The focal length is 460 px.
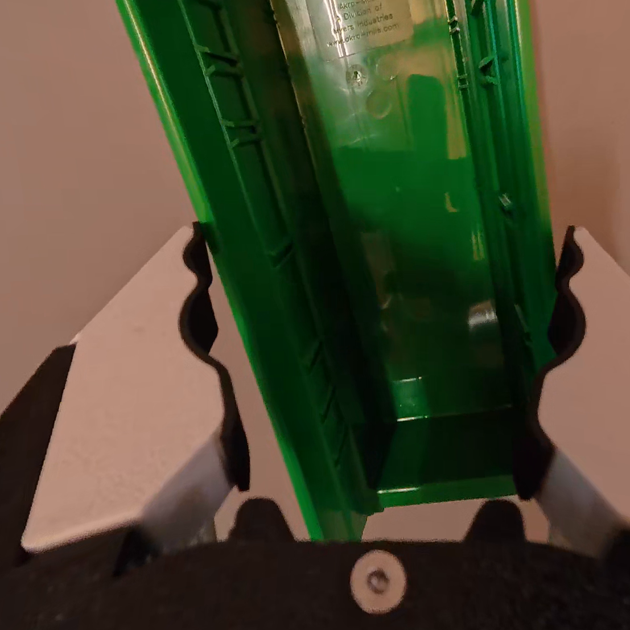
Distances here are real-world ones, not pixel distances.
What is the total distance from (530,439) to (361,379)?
166mm

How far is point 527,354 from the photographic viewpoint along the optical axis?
6.58 inches

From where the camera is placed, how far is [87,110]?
11.97 inches

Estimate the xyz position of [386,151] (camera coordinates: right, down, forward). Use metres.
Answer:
(0.033, -0.073, 0.193)

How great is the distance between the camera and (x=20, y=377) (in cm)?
41.8

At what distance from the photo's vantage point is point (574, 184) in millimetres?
250

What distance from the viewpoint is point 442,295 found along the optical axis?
216 millimetres

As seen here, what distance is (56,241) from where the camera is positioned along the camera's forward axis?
35.4cm

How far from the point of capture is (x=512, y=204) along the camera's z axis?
0.142m

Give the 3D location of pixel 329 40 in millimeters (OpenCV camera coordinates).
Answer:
(7, -116, 182)

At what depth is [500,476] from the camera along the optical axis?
0.211 metres

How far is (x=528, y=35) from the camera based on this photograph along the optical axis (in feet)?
0.344

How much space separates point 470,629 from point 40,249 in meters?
0.383

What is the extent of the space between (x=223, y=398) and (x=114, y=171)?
0.287m

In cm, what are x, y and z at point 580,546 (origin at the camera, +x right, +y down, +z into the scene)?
(3.9, 3.3, 6.6)
